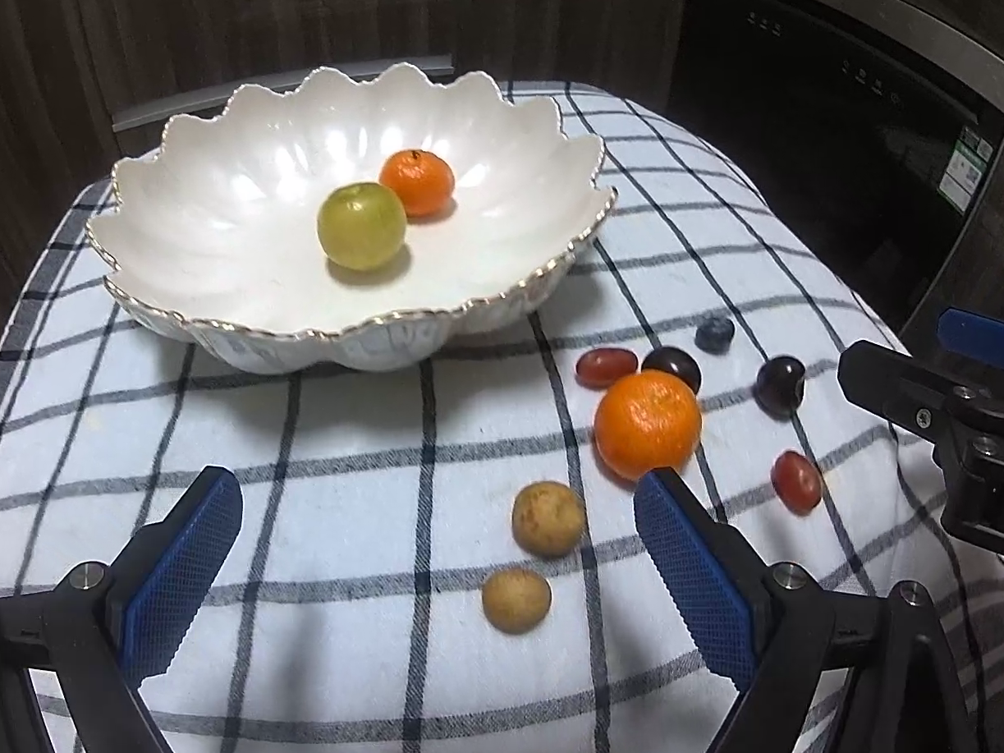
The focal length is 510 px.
To hide the part of the white scalloped shell-shaped bowl at (x=208, y=244), which half of the photo should you cover, the right or left?
Left.
On a slide of this picture viewed from its reverse side, which way from the yellow-green fruit at (x=359, y=222) is the orange at (x=647, y=418), left or right?
Left.
Which way would a fan aimed from the orange at (x=647, y=418) at the yellow-green fruit at (x=359, y=222) push the air, right or left as seen by the camera?
Left.
Suppose the photo is turned upside down. Does the orange at (x=647, y=418) end up nearer the top than the yellow-green fruit at (x=359, y=222)?
Yes.
Scrolling through this picture from its lower end, which of the yellow-green fruit at (x=359, y=222) or the orange at (x=647, y=418) do you come across first?
The orange.
